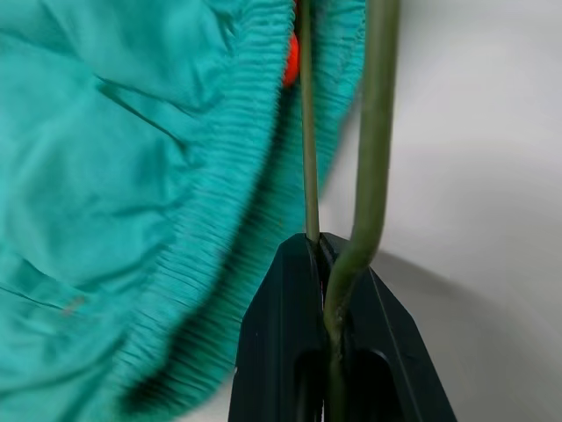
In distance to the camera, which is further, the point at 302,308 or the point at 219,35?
the point at 219,35

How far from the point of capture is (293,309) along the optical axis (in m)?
0.063

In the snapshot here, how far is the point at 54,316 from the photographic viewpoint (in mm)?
110

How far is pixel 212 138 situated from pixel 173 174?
18mm

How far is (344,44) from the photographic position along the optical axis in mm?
95

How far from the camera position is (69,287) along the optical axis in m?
0.110

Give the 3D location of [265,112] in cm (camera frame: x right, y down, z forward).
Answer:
(-0.3, -2.6, 9.1)

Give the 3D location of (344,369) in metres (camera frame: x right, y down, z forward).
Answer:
(0.012, 0.029, 0.062)

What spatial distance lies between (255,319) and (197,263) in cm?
2.9

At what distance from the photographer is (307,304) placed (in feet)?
0.210

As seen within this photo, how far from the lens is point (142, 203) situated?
104 millimetres

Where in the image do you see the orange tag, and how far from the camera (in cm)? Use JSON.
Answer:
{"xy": [291, 61], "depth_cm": 9.2}

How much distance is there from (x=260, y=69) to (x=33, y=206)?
0.269 ft

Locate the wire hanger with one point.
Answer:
[376, 105]

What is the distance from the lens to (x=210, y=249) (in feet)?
0.290

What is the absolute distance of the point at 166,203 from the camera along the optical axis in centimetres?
10.4

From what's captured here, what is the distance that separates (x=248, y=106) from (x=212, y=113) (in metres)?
0.014
